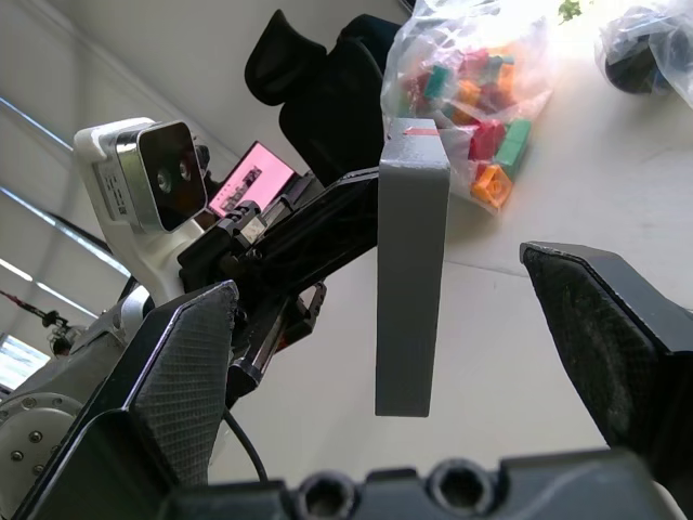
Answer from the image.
The point at 665,258 is at a depth of 10 inches.
The point at 428,341 is at a depth of 4 inches.
The point at 229,335 is at a depth of 4 inches.
The point at 427,330 is at a depth of 4 inches.
